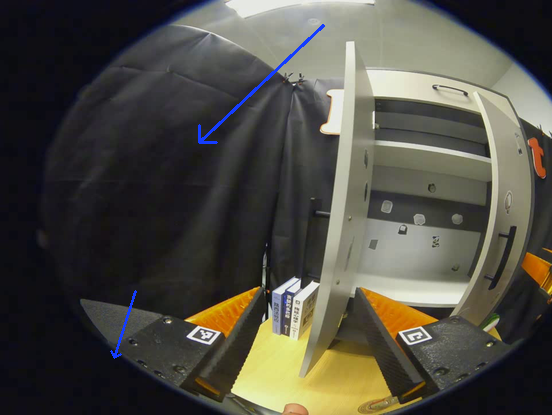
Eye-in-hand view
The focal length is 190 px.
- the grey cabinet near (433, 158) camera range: 14 in
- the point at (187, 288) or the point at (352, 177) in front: the point at (352, 177)
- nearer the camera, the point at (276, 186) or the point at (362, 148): the point at (362, 148)
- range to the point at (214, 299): 24 in
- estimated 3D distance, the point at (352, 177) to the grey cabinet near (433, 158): 16 in
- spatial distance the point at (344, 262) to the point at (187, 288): 21 in
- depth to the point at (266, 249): 33 in
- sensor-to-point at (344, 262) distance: 9 in
